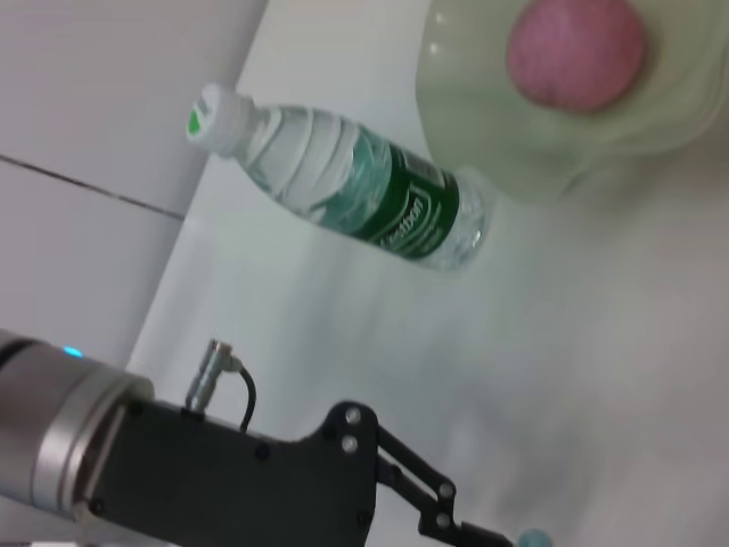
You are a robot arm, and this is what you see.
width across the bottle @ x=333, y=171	2 in
